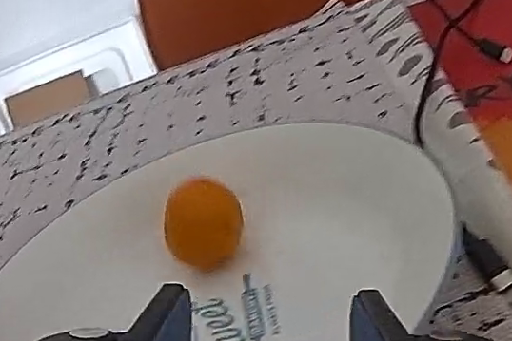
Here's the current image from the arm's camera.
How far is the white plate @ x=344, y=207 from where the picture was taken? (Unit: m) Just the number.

0.295

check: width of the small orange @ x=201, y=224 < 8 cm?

yes

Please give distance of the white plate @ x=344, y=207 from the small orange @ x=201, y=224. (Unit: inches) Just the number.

2.4

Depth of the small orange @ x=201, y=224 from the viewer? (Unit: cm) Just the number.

29.7

